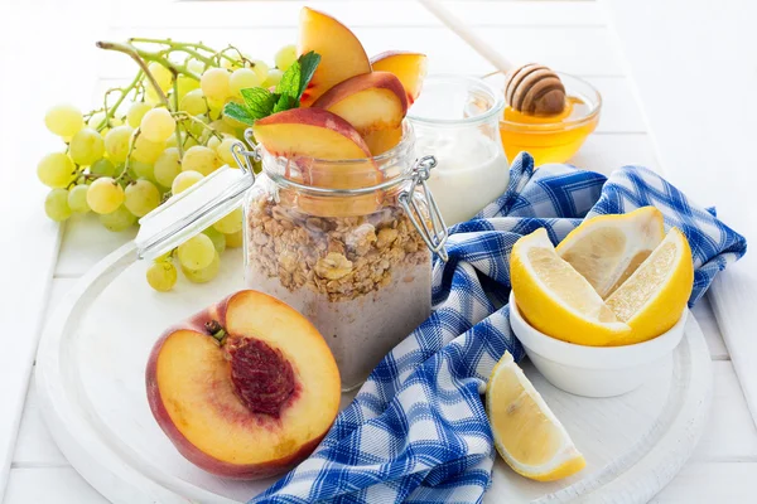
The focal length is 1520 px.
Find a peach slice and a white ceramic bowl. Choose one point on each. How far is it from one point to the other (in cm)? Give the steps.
Peach slice: pixel (245, 386), depth ≈ 60.6 cm
White ceramic bowl: pixel (593, 359), depth ≈ 63.6 cm
Difference across the image ≈ 14.4 cm
Depth difference = 63.6 - 60.6 = 3.0 cm
Distance = √(difference across the image² + depth difference²) = √(14.4² + 3.0²) = 14.7 cm
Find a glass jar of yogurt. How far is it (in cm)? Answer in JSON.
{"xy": [326, 242], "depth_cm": 62.6}
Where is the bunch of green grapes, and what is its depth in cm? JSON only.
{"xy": [155, 145], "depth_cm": 77.0}
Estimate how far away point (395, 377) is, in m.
0.654
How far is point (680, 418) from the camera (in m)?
0.648
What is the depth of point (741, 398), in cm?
68.3
